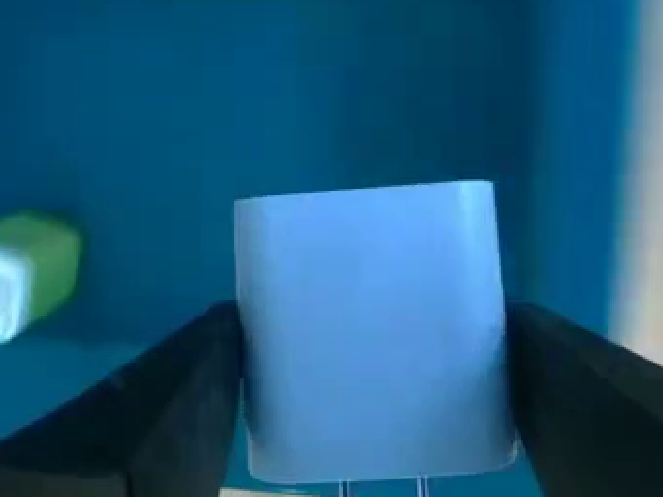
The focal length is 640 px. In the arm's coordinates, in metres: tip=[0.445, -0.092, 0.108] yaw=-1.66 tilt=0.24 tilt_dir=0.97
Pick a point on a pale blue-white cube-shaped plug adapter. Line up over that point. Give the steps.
Pale blue-white cube-shaped plug adapter: pixel (371, 328)
Where the gripper would land: (387, 337)
Gap right in the image: about -0.002 m
Gap up in the image: about 0.006 m
Image right, in the arm's axes = (cos(yaw), sin(yaw)) = (cos(-1.66), sin(-1.66)) = (-0.089, -0.996)
Image up, in the arm's axes = (-sin(yaw), cos(yaw)) = (0.996, -0.089)
Move = gap right * image right + gap up * image up = -0.002 * (-0.089, -0.996) + 0.006 * (0.996, -0.089) = (0.006, 0.001) m
Goal = tip + move = (0.445, -0.092) + (0.006, 0.001) = (0.451, -0.091) m
Distance to move = sqrt(0.006^2 + 0.001^2) = 0.006 m
Lined up before the move (within 0.02 m)? 0.006 < 0.02, so yes
